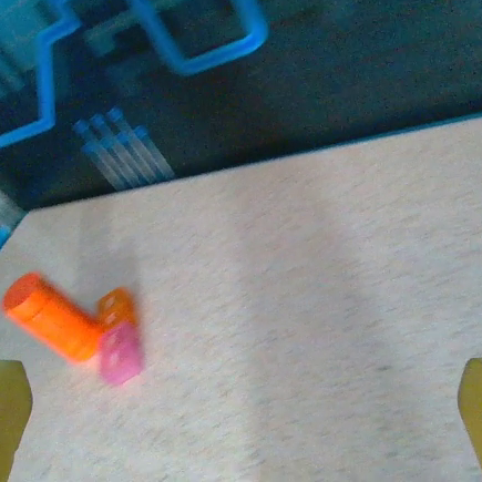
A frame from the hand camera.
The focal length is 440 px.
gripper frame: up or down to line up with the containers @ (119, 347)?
The gripper should go down.
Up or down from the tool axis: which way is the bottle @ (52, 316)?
It's down.
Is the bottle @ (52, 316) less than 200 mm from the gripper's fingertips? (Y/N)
N
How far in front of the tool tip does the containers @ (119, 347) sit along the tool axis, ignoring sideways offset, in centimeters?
That'd be 27.6 cm.
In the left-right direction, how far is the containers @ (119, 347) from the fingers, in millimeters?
Around 125 mm to the left.
